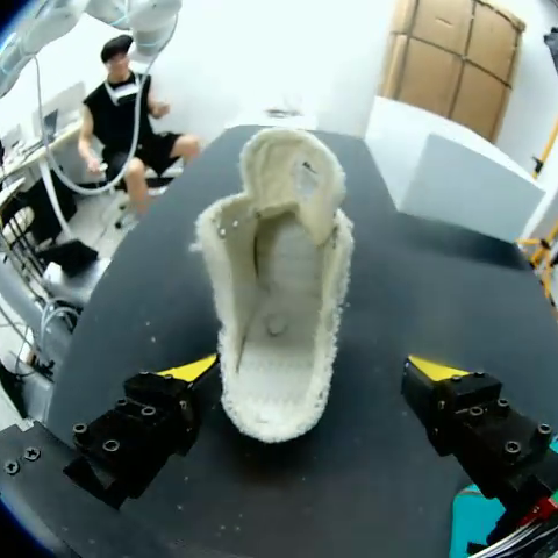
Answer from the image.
### If the true camera distance of the shoe at (273, 241) were mistakenly recorded as the distance of the insole at (276, 363), would the recorded value for the insole at (276, 363) be too low or too high?
too high

### Printing this photo line by line beginning at the top, would the insole at (276, 363) start printing earlier than the shoe at (273, 241)?
no

### To make the insole at (276, 363) as far from the camera as the shoe at (273, 241), which way would the insole at (276, 363) need to move, away from the camera or toward the camera?
away from the camera

